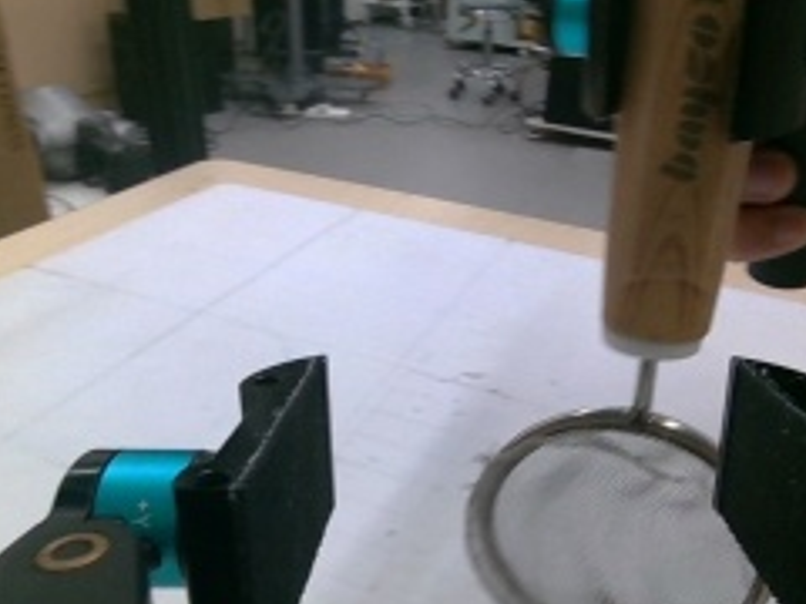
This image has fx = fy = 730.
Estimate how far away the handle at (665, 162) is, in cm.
12.3
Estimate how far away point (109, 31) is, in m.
2.946
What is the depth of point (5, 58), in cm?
162.6
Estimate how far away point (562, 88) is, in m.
3.091
